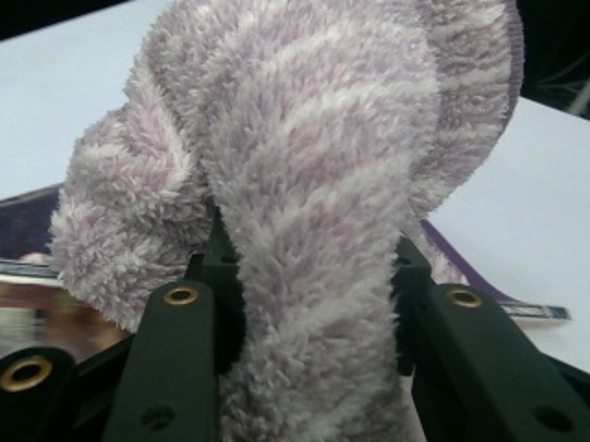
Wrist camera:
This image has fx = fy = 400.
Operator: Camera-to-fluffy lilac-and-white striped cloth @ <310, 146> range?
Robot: approx. 67 mm
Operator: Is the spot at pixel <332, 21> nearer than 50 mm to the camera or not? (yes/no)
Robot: no
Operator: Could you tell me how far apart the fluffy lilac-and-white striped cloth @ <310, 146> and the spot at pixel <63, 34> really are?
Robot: approx. 421 mm
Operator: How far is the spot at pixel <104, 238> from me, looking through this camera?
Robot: approx. 83 mm
